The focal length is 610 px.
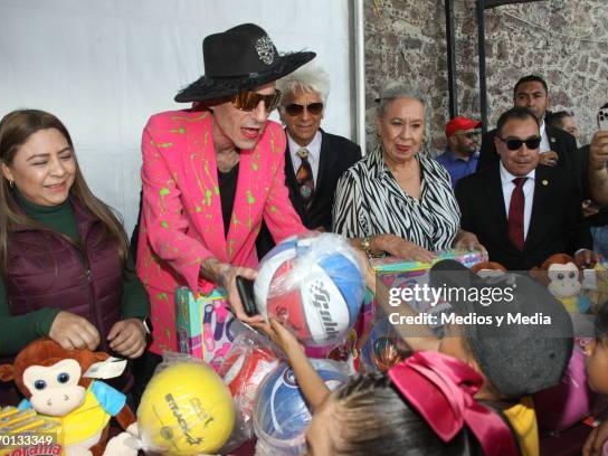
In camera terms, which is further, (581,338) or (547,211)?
(547,211)

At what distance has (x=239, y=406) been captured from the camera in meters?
1.92

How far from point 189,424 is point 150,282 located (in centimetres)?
102

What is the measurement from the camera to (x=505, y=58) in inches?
337

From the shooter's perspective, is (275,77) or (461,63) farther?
(461,63)

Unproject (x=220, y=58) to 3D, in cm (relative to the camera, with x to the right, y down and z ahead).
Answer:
(-32, -65, 235)

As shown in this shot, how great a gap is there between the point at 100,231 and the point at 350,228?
3.94 ft

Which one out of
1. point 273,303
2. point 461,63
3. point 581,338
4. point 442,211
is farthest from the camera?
point 461,63

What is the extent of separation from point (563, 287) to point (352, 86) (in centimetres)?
257

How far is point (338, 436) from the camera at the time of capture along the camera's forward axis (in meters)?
1.29

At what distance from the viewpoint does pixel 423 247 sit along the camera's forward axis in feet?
8.80

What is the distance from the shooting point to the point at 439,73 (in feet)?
25.2

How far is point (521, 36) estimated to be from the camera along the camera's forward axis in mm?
8722

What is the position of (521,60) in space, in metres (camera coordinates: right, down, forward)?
(3.17, -2.44, 8.78)

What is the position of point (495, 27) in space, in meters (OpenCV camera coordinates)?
(2.66, -2.79, 8.37)

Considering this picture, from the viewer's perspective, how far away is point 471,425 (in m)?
1.26

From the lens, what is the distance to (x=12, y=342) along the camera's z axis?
6.40 feet

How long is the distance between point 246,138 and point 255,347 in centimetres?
81

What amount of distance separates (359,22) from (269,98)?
7.54 ft

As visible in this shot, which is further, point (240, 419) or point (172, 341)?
point (172, 341)

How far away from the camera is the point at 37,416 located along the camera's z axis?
5.75 feet

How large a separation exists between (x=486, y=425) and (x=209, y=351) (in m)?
1.12

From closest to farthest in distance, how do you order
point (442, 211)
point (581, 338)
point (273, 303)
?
point (273, 303)
point (581, 338)
point (442, 211)
